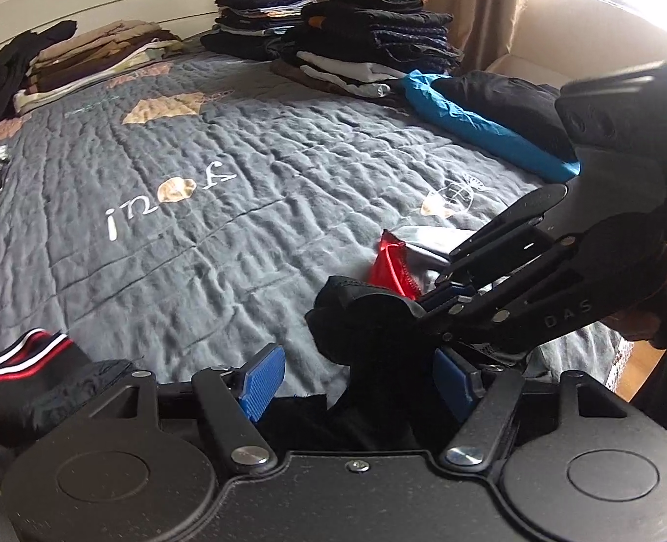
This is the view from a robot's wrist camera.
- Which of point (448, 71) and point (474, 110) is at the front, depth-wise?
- point (474, 110)
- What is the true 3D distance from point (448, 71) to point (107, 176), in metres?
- 0.72m
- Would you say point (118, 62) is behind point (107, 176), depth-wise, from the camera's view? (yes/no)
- yes
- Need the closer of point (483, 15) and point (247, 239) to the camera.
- point (247, 239)
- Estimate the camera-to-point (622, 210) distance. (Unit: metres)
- 0.11m
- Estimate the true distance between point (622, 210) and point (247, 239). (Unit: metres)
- 0.34m
